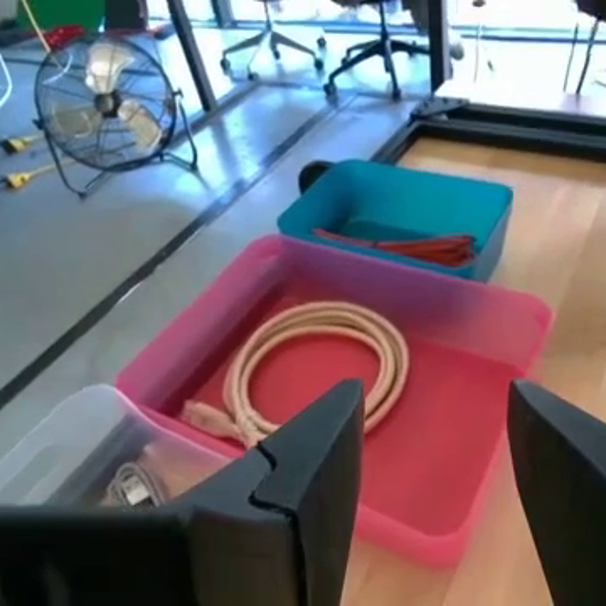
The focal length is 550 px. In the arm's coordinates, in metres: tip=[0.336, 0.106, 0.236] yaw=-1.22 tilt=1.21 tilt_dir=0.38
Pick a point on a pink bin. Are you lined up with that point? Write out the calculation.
Pink bin: pixel (473, 325)
Going straight down, the gripper lands: below the image
Offset right in the image ≈ 0.042 m
Offset up in the image ≈ 0.248 m
Image right, in the arm's axes = (cos(yaw), sin(yaw)) = (cos(-1.22), sin(-1.22)) = (0.344, -0.939)
Image up, in the arm's axes = (-sin(yaw), cos(yaw)) = (0.939, 0.344)
Move = offset right · image right + offset up · image up = 0.042 · (0.344, -0.939) + 0.248 · (0.939, 0.344) = (0.247, 0.046) m
New position = tip + move = (0.336, 0.106) + (0.247, 0.046) = (0.583, 0.152) m
Length of the move = √(0.247² + 0.046²) = 0.251 m
Lined up (within 0.02 m)? 0.251 ≥ 0.02, so no
